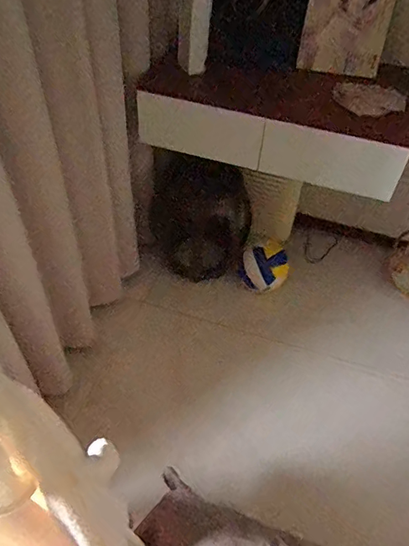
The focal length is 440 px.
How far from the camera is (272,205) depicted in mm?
1680

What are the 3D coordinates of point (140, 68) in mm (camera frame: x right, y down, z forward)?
(-190, -607, 1285)

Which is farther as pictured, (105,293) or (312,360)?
(312,360)

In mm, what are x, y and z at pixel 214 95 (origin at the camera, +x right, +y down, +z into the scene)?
(33, -587, 1437)

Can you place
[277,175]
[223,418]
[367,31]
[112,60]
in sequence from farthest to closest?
1. [223,418]
2. [277,175]
3. [367,31]
4. [112,60]

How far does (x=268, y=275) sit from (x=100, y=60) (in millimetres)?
960

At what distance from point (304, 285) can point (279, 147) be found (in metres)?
0.60

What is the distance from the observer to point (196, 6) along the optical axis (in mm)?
1185

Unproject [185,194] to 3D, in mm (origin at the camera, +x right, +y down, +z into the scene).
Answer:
(-73, -292, 1635)

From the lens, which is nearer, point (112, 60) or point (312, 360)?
point (112, 60)

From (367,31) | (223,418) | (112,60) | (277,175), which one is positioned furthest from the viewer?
(223,418)

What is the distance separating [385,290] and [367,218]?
29.5 centimetres

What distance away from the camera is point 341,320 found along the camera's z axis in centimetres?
178.0

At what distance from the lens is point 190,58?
51.44 inches

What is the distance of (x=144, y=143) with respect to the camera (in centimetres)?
147.7

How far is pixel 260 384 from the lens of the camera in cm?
178.7

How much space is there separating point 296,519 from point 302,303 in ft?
2.52

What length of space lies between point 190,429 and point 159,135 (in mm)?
1113

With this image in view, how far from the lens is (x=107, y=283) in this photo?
5.247 ft

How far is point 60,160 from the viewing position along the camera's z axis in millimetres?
1011

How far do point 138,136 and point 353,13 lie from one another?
760mm

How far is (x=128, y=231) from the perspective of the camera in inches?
61.63

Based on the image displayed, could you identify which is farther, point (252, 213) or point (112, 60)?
point (252, 213)
